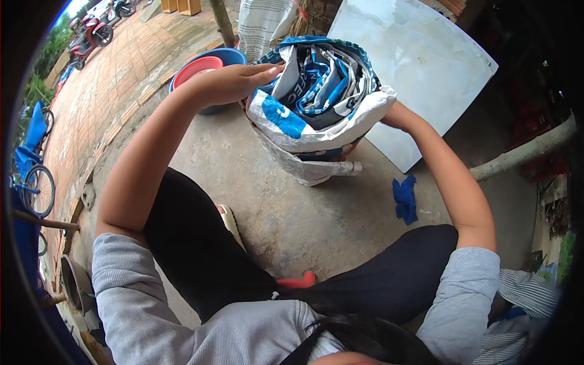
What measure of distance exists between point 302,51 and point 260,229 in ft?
1.934

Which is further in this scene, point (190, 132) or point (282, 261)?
point (190, 132)

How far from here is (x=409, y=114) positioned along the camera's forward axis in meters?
0.288

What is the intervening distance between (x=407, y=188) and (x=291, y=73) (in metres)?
0.656

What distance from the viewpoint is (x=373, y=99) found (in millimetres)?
172

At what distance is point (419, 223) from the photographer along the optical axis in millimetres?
652

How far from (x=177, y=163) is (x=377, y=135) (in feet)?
2.885

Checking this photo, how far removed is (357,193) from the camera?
68.9cm

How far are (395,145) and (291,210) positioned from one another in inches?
19.52

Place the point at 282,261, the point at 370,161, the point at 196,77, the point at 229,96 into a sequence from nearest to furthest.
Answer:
the point at 196,77 → the point at 229,96 → the point at 282,261 → the point at 370,161

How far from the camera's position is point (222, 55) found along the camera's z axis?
742 mm

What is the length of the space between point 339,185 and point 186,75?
34.32 inches

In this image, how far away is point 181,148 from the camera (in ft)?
2.408

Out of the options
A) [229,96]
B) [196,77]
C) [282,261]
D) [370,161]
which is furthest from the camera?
[370,161]

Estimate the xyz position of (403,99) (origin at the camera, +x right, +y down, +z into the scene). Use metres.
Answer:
(0.386, -0.295, 0.549)

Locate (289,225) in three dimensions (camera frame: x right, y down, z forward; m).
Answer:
(-0.024, 0.160, 0.670)

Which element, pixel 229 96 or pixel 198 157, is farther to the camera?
pixel 198 157

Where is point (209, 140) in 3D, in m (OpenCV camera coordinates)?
(-0.385, -0.182, 0.753)

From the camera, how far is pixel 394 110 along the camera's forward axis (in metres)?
0.306

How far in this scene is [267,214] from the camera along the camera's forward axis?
68.2 centimetres

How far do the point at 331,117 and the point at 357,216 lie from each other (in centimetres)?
52.2

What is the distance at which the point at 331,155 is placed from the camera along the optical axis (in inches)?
10.24
